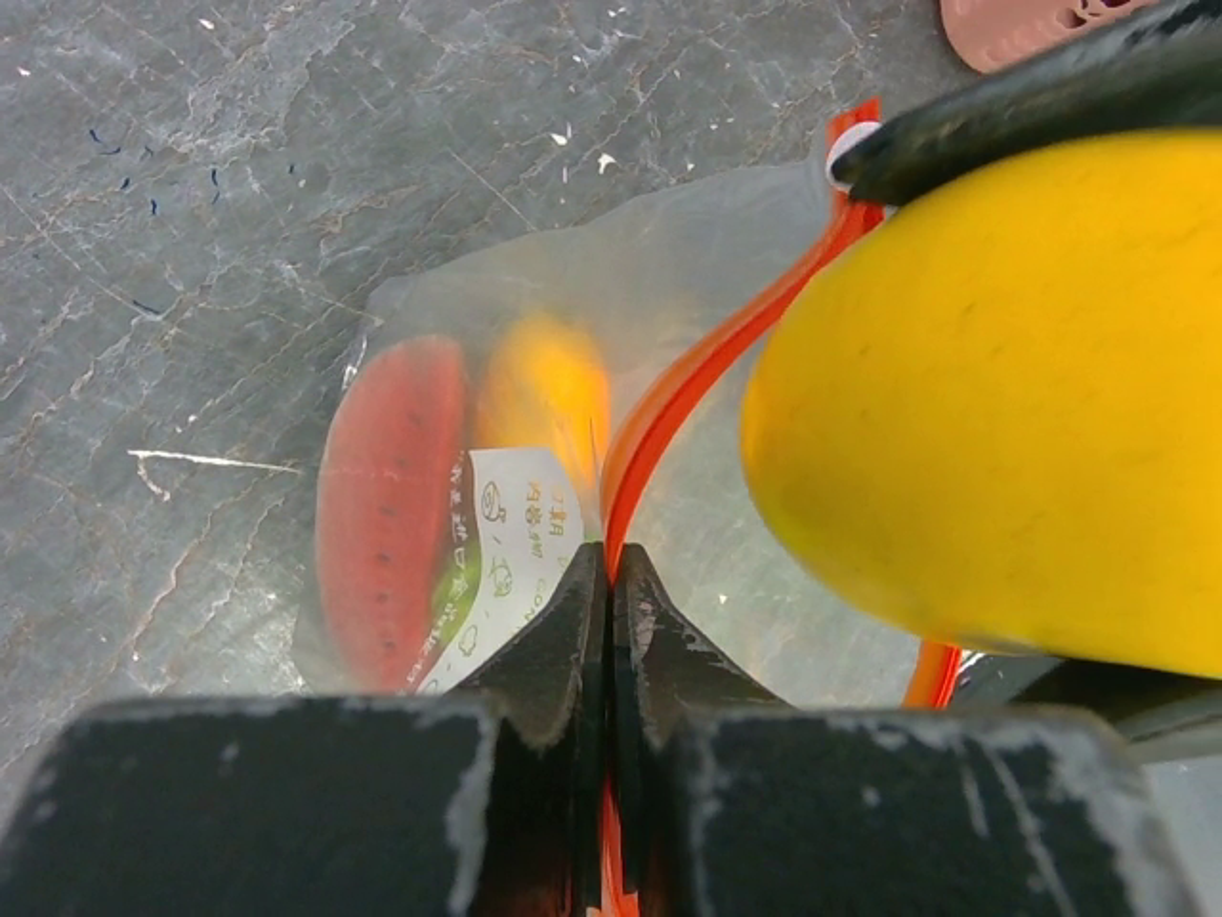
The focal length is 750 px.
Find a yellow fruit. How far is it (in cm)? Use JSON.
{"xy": [982, 409], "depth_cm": 8.6}
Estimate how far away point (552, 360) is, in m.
0.358
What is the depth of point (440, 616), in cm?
32.2
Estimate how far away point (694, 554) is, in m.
0.389
